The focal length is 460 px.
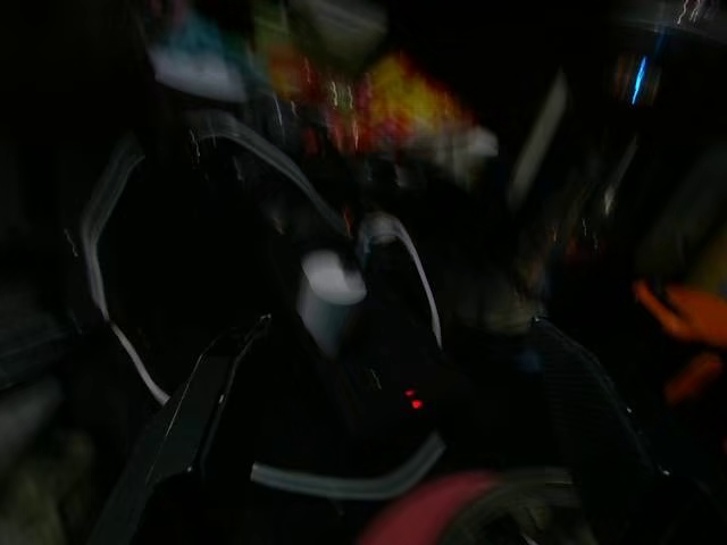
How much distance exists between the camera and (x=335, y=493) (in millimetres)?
253

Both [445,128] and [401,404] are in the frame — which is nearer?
[401,404]

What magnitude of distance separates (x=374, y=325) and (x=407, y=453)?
9.2cm

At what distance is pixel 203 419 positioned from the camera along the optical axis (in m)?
0.072

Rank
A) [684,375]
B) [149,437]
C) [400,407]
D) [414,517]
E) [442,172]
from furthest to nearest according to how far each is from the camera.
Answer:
[442,172]
[684,375]
[400,407]
[414,517]
[149,437]

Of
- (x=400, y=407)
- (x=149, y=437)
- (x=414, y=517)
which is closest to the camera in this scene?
(x=149, y=437)

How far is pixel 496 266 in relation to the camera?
17.75 inches

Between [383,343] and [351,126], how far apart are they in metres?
0.401

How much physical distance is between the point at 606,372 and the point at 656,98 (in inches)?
12.96

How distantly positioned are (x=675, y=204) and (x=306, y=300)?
0.308m

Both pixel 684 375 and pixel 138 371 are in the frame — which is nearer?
pixel 138 371

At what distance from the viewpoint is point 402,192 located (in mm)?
550

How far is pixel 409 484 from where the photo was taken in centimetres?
27.2

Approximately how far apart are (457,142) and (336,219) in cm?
26.4

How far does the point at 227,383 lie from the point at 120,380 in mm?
259

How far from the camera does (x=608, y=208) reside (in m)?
0.374

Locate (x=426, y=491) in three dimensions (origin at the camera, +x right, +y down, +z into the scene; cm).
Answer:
(3.2, 12.5, 25.1)

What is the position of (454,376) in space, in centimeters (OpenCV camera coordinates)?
(6.0, 8.0, 32.0)

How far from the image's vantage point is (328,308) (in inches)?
11.67

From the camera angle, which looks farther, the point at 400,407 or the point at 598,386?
the point at 400,407

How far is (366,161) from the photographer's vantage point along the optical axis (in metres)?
0.582

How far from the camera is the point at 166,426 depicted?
71 mm

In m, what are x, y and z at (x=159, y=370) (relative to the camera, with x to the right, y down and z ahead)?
(-0.132, 0.069, 0.291)
